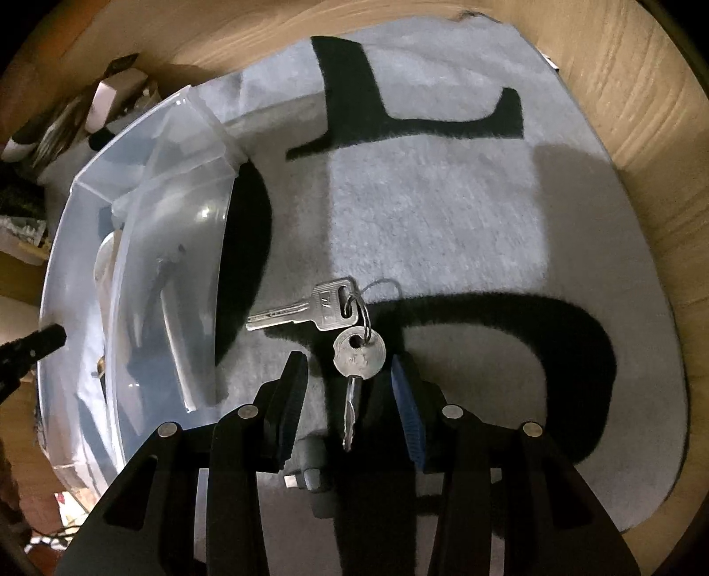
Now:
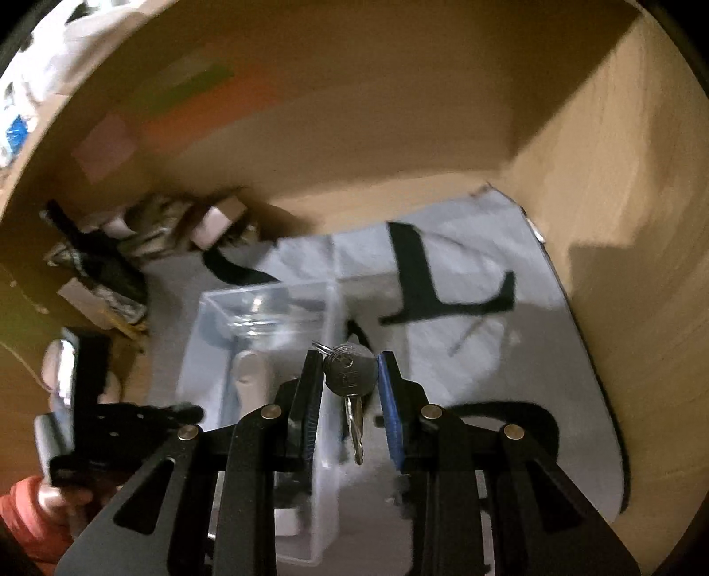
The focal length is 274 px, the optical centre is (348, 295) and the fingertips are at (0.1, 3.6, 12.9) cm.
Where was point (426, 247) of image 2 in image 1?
[370, 56]
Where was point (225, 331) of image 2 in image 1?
[106, 217]
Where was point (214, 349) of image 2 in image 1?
[87, 243]
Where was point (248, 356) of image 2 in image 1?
[110, 239]
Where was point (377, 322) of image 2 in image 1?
[285, 156]
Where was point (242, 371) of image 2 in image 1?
[100, 263]
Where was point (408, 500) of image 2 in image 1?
[332, 483]
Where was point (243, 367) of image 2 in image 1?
[101, 258]
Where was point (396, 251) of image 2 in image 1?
[324, 66]
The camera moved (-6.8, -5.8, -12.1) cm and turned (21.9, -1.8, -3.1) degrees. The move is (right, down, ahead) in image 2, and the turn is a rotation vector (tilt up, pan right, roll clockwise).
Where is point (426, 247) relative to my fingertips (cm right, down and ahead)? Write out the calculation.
Same point in image 1: (370, 56)
Lens distortion: too large to triangulate
Depth ≈ 34.3 cm
Right of the camera ≈ 10.1 cm
Down from the camera ≈ -6.2 cm
Offset = (right, down, depth) - fingertips = (10.1, -6.2, 34.3) - (0.1, 3.6, 12.9) = (10.0, -9.8, 21.4) cm
Between the fingers? no
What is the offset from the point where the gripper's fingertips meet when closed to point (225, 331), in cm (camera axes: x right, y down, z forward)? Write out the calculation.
Same point in image 1: (106, 217)
Lens distortion: too large to triangulate
Depth ≈ 32.3 cm
Right of the camera ≈ -15.7 cm
Down from the camera ≈ 4.5 cm
Offset = (right, down, depth) - fingertips = (-15.7, 4.5, 32.3) - (0.1, 3.6, 12.9) = (-15.8, 0.9, 19.4) cm
Between the fingers? no
